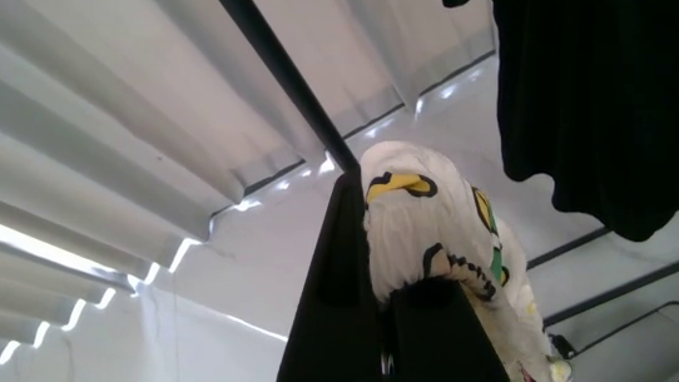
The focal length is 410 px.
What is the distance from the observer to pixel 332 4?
3.704 ft

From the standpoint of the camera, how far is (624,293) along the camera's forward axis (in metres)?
0.966

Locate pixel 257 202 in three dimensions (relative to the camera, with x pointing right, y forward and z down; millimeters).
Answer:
(-322, 1598, 44)

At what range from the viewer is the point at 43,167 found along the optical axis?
1140mm

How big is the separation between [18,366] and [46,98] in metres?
1.338

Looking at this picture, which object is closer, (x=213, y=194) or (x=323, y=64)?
(x=323, y=64)

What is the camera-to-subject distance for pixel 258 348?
1.306 metres

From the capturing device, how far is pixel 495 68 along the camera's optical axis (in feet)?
4.753

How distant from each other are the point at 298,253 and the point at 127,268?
2.353ft

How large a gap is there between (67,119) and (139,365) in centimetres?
90.4

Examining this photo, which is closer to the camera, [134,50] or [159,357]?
[134,50]

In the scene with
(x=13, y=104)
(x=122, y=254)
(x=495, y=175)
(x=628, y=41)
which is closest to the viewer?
(x=628, y=41)

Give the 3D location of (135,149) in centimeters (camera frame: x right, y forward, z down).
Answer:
(-64.9, 128.0, -13.2)

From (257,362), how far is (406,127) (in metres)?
0.952

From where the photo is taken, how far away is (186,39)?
1.067 meters

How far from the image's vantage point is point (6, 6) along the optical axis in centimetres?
86.3

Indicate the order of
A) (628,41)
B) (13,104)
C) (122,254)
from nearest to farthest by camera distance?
(628,41) < (13,104) < (122,254)

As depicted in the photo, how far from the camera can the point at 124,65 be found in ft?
3.495

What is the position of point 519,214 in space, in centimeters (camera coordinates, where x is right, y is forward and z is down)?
(51.5, 116.9, 6.8)

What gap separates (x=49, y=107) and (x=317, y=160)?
85.6cm

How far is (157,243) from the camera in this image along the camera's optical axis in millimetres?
1555

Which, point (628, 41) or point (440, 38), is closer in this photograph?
point (628, 41)

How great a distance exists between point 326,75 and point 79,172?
81.0cm
